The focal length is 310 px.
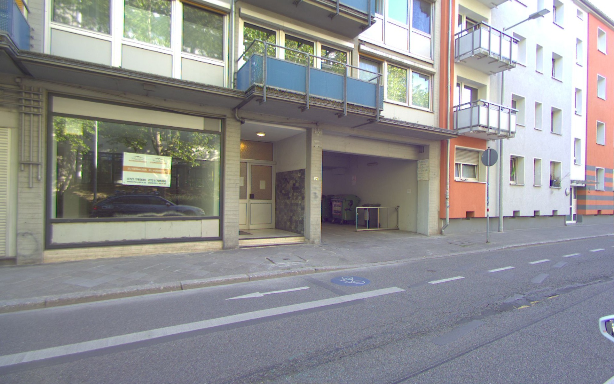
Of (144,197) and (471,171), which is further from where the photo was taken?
(144,197)

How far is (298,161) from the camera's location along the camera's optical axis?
9.91 meters

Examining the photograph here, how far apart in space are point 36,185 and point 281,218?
22.4 feet

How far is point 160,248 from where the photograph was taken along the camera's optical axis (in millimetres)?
7448

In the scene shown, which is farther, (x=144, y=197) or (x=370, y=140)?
(x=144, y=197)

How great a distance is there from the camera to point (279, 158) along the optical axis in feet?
36.6

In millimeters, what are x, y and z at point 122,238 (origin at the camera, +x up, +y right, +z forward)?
(-963, -4189, 7062)

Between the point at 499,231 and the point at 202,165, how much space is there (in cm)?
1191

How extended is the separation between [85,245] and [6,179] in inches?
72.3

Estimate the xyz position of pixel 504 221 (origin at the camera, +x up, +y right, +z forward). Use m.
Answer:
(-1.24, 9.22, 14.86)

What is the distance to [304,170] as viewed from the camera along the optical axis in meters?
9.63

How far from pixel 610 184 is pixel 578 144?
5.69m

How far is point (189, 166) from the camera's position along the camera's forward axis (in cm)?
1217

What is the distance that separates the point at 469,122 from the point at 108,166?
63.1ft

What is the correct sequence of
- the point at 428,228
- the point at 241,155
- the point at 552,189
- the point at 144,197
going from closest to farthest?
the point at 241,155 → the point at 428,228 → the point at 552,189 → the point at 144,197

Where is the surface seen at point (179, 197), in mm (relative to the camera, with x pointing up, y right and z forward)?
(-141, -6076, 14734)

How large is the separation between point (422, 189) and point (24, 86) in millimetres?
11845

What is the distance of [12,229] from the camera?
6138mm

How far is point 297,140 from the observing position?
393 inches

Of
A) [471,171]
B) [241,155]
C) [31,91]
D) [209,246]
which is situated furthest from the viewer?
[471,171]

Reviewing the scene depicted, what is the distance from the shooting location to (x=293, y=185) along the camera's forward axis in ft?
33.3

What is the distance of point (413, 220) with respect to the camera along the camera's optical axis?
12869mm

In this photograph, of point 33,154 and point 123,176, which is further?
point 123,176
